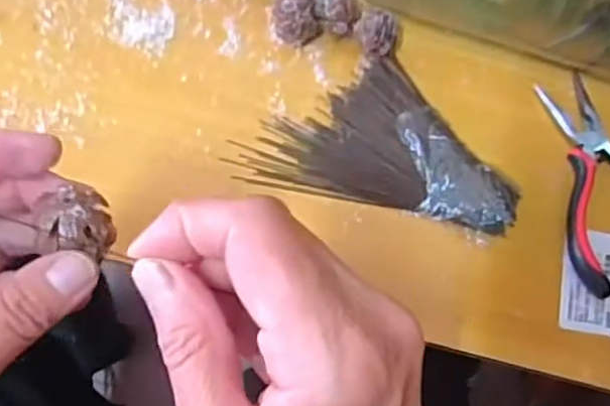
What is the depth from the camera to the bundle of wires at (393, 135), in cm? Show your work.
Opposite edges: (233, 161), (516, 221)
Actual span across the view: about 16.1 cm
Span in pixels = sqrt((516 - 233)^2 + (221 - 161)^2) = 289 px
Focal length: about 660 px
Depth = focal length * actual span / span in pixels = 660 * 16.1 / 289 = 36.8 cm
